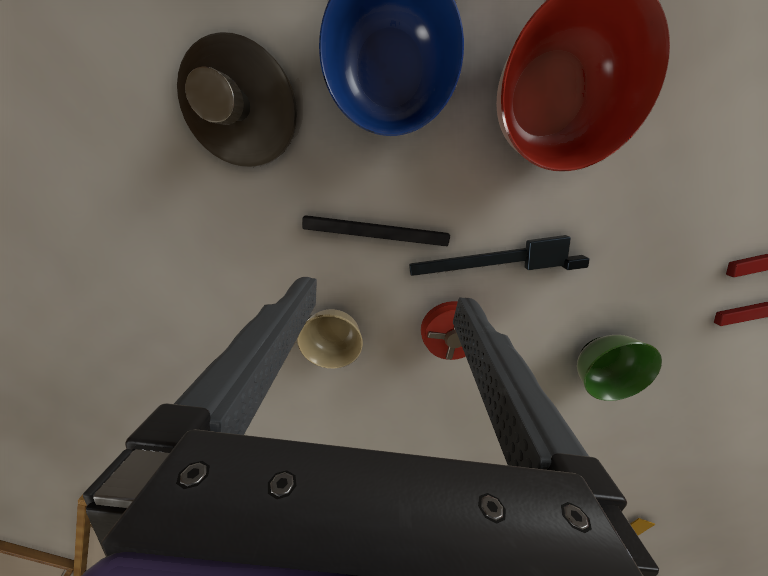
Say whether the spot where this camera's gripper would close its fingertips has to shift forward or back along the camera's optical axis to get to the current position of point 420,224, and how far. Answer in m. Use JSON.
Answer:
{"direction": "forward", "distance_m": 0.151}

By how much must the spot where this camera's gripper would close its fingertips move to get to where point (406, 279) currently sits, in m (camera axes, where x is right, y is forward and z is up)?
(0.025, 0.178, 0.018)

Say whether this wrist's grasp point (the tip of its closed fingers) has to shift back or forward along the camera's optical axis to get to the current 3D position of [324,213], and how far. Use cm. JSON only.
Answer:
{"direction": "forward", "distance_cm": 14.4}

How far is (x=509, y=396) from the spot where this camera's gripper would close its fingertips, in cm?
8.8

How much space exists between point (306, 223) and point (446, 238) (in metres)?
0.151

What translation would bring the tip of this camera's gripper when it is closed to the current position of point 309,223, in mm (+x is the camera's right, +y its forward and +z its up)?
(-80, 138, 76)

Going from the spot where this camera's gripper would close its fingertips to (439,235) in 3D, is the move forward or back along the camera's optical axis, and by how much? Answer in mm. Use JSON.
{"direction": "forward", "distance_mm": 146}

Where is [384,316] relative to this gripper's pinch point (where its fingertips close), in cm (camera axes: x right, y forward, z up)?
(-0.1, 19.9, -2.9)

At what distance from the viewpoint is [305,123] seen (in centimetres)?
27.6

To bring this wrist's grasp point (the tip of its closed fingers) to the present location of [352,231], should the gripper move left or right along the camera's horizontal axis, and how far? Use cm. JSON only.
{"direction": "left", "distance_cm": 3.5}

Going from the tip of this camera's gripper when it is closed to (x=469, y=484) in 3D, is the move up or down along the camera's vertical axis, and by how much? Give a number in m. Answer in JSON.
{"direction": "down", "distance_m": 0.029}

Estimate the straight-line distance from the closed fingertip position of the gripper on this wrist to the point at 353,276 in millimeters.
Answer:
180

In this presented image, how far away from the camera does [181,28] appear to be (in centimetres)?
24.6

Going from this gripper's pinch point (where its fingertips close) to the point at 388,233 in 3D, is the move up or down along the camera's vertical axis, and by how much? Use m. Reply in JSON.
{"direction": "up", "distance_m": 0.066}

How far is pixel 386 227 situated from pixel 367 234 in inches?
0.86

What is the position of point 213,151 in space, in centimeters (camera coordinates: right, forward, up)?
(-16.2, 27.6, 13.0)

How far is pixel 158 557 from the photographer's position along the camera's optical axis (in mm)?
40

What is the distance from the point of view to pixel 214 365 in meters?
0.089

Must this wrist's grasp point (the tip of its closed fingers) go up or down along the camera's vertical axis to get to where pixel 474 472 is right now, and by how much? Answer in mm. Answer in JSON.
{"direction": "down", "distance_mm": 29}
